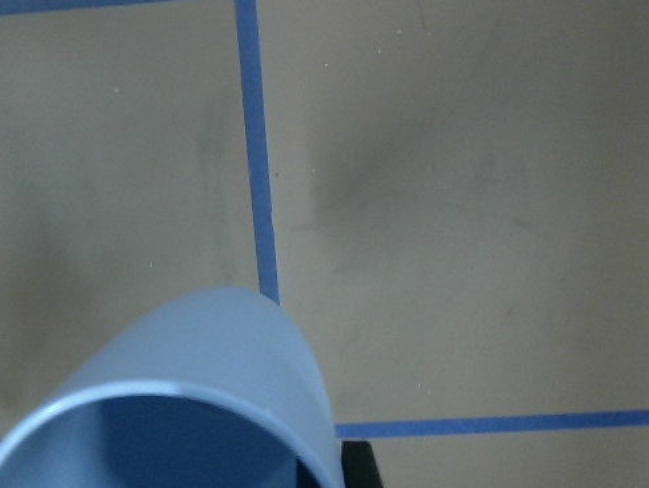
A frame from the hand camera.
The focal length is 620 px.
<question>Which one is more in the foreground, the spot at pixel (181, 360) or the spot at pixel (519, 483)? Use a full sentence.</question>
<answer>Between the spot at pixel (181, 360) and the spot at pixel (519, 483), the lens is nearest to the spot at pixel (181, 360).</answer>
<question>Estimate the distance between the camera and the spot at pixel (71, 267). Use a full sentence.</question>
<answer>Along the camera's viewing axis, the spot at pixel (71, 267) is 12.4 inches out.</answer>
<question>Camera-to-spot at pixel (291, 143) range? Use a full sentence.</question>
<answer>The spot at pixel (291, 143) sits 11.9 inches from the camera.</answer>
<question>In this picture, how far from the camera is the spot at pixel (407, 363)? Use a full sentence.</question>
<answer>Seen from the camera, the spot at pixel (407, 363) lies at a depth of 13.1 inches.</answer>
